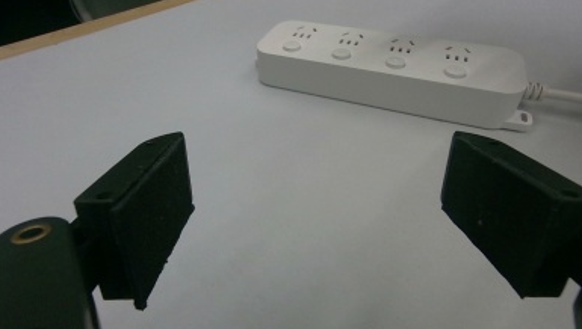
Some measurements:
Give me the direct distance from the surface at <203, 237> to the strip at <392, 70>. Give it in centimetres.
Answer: 17.7 centimetres.
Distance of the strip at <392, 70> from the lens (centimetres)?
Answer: 24.3 centimetres.
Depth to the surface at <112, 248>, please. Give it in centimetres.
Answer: 7.0 centimetres.
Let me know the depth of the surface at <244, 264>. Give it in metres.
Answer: 0.173 metres.
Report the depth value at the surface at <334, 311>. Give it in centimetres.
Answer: 15.3 centimetres.
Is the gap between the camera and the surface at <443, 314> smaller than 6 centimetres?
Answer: No.
